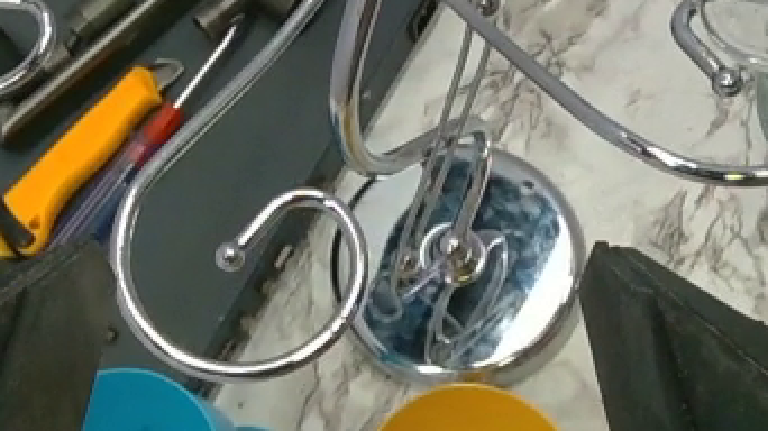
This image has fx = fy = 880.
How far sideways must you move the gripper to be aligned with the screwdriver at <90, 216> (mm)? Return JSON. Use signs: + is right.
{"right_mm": -160}

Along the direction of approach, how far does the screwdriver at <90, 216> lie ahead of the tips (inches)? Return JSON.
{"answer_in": 8.4}

